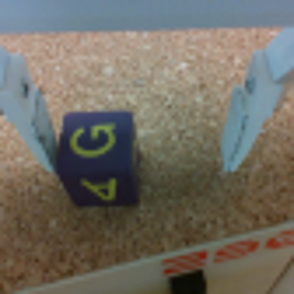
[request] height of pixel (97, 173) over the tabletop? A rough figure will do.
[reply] 0.03 m.
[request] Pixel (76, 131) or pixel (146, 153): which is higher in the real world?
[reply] Pixel (76, 131).
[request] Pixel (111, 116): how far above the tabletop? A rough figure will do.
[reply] 0.04 m.
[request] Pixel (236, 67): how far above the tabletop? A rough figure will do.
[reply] 0.00 m.
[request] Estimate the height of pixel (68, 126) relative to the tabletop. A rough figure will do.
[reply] 0.04 m.
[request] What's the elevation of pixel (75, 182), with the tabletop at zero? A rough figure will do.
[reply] 0.03 m.
